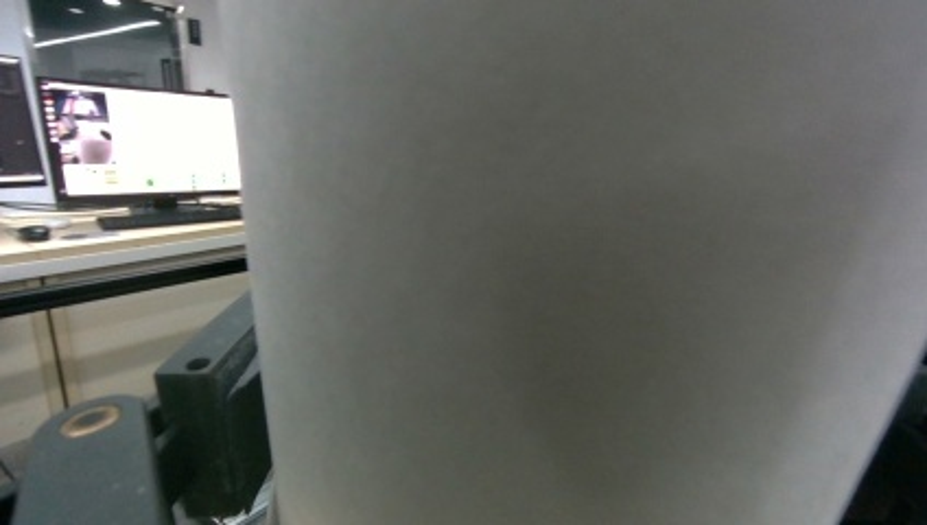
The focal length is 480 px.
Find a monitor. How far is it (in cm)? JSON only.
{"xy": [20, 158], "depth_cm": 135.4}
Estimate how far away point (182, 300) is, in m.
1.466
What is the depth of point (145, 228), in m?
1.392
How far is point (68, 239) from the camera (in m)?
1.238
